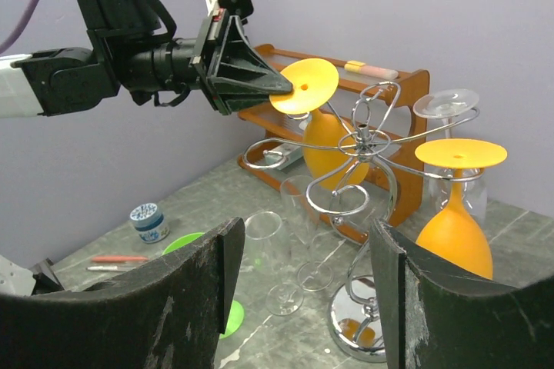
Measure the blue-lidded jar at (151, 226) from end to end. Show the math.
Real size ≈ 8.6 cm
Edges: (140, 206), (158, 240)
Apparent size = √((158 - 140)² + (240 - 206)²) = 38 px
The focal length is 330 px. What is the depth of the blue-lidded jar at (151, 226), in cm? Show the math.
Distance from the camera = focal length × real size / apparent size = 330 × 8.6 / 38 = 74.7 cm
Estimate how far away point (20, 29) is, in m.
0.40
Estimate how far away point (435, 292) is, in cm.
6.5
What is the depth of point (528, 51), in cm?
55.8
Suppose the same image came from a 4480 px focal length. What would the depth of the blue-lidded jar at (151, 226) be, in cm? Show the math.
Distance from the camera = focal length × real size / apparent size = 4480 × 8.6 / 38 = 1013.9 cm
